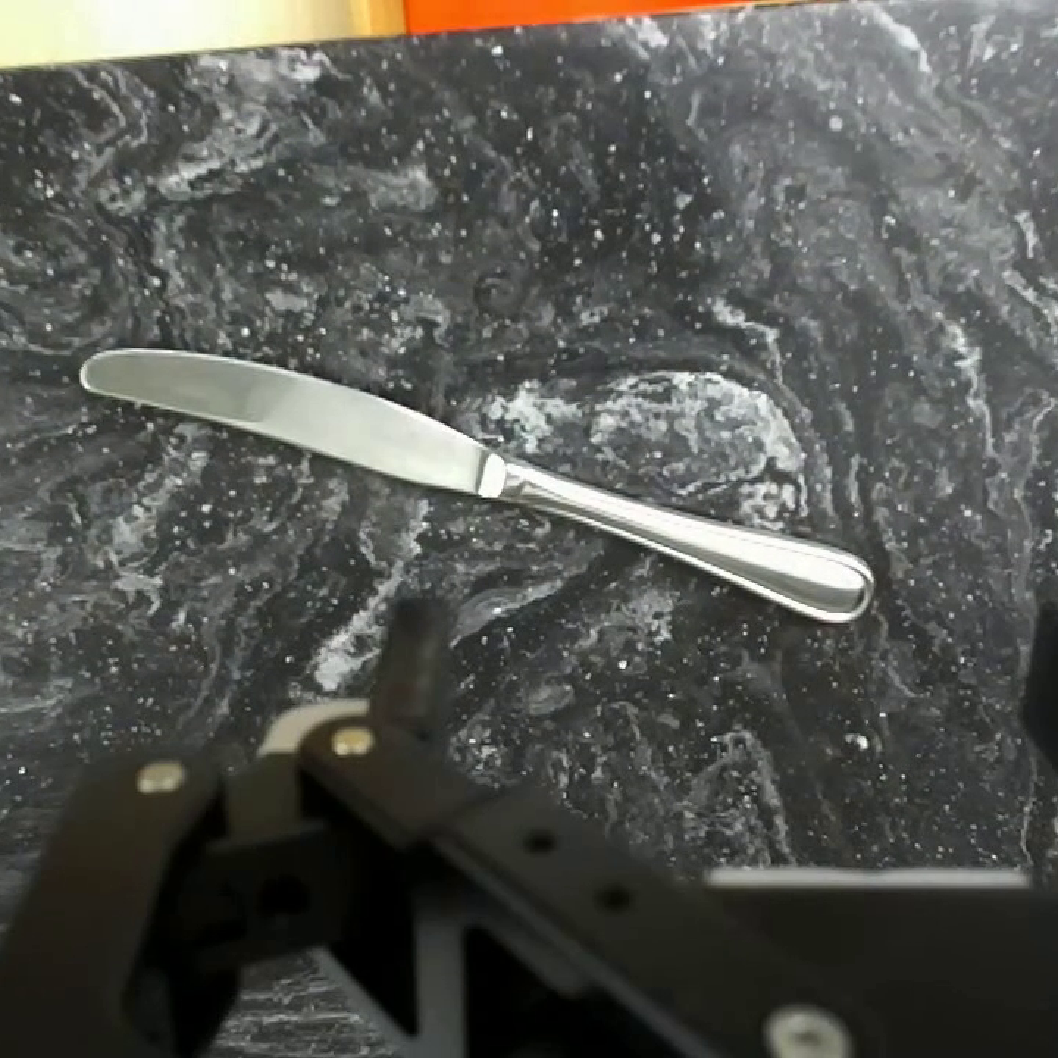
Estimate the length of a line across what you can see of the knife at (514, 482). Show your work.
Actual size ≈ 22.6 cm
Edges: (100, 352), (871, 594)
Apparent size = √((871 - 100)² + (594 - 352)²) = 808 px
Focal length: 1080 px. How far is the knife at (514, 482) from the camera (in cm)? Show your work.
Distance from the camera = focal length × actual size / apparent size = 1080 × 22.6 / 808 = 30.2 cm
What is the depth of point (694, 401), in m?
0.30
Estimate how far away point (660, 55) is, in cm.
27.4
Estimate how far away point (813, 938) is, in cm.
8.8
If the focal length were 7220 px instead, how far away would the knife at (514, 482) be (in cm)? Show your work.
Distance from the camera = focal length × actual size / apparent size = 7220 × 22.6 / 808 = 201.9 cm
